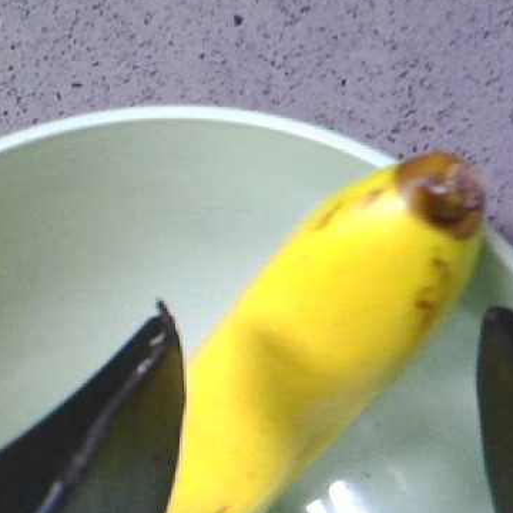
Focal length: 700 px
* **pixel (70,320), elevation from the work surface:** 3.8 centimetres.
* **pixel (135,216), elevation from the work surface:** 6.4 centimetres.
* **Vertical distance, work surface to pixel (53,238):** 6.2 centimetres.
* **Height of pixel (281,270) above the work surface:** 9.7 centimetres.
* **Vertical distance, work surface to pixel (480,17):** 0.0 centimetres.
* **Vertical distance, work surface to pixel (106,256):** 5.3 centimetres.
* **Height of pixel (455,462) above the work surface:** 3.6 centimetres.
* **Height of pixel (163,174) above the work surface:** 8.0 centimetres.
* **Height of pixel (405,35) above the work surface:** 0.0 centimetres.
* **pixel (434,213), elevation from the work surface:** 11.7 centimetres.
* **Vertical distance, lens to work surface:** 23.7 centimetres.
